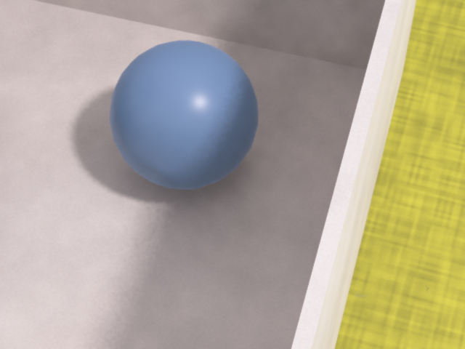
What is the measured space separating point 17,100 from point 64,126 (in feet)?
0.093

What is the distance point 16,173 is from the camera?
1.910ft

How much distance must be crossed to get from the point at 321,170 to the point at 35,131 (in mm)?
137

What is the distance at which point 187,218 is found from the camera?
22.39 inches

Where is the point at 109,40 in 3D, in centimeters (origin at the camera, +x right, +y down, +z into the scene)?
(-6.2, -6.8, 63.3)

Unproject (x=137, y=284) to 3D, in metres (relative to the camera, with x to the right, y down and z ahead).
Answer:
(-0.041, 0.048, 0.547)

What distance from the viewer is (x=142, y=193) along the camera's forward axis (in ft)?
1.891

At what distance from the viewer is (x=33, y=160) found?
587 millimetres

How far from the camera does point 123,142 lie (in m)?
0.545

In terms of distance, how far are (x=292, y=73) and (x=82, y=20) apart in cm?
11.2

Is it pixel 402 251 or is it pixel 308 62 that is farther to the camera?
pixel 308 62

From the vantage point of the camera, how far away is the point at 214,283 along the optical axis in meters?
0.548

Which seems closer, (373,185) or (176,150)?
(176,150)

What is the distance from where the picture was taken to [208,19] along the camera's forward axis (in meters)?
0.626

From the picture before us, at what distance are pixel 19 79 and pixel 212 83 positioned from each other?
127mm

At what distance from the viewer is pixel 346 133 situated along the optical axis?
0.600 metres

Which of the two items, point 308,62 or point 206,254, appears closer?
point 206,254
